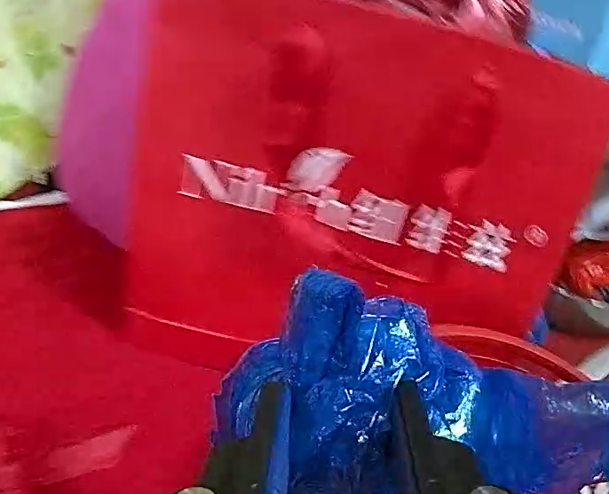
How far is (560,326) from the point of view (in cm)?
128.2

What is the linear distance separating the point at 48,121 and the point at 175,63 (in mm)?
580

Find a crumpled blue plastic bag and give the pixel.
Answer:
(365,368)

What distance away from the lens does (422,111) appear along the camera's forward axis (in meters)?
0.355

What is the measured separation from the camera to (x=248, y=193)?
40.5 cm

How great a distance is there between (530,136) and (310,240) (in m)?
0.177

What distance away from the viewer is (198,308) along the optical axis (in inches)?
17.90

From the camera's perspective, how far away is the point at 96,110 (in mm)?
583

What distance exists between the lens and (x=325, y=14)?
1.090ft

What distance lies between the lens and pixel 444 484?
0.080m

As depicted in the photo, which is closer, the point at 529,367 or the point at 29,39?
the point at 529,367

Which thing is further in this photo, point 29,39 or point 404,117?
point 29,39

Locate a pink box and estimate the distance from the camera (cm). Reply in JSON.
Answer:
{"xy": [107, 101], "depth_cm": 56.8}

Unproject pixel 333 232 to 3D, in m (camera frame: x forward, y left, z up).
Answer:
(0.411, -0.022, 0.011)

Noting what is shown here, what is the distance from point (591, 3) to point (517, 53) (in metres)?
0.300

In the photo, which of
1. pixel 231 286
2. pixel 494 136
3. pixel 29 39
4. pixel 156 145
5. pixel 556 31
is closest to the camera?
pixel 494 136

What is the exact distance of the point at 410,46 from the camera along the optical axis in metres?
0.334

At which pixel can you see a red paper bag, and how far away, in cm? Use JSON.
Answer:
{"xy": [367, 172], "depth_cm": 38.4}

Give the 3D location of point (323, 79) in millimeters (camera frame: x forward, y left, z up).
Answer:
(354, -12, 113)

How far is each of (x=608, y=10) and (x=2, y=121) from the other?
0.884 meters
